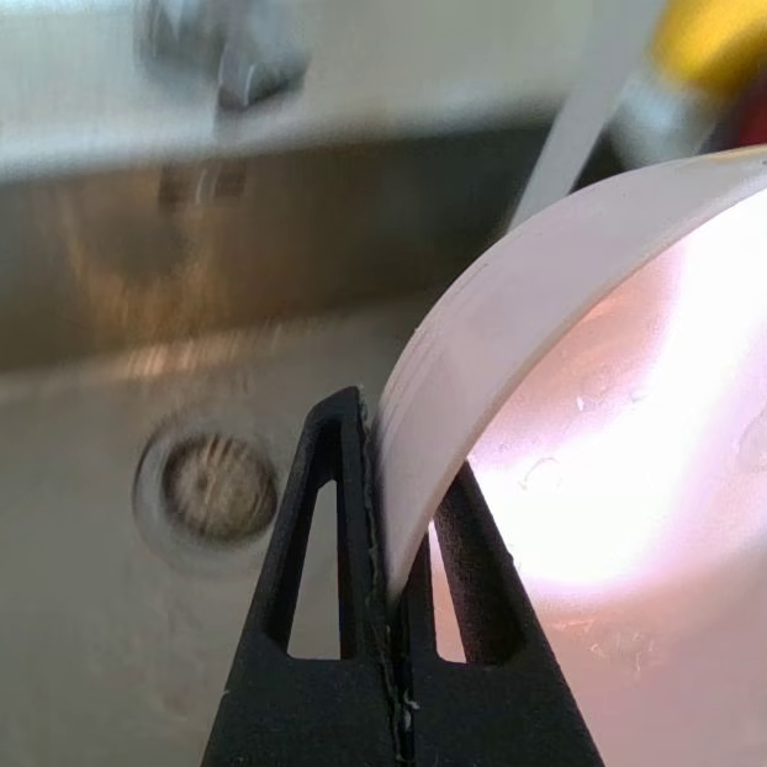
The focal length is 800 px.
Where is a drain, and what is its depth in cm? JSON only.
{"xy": [217, 479], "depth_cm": 57.8}
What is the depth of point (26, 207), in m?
0.424
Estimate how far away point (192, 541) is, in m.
0.558
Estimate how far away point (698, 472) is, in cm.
17.7
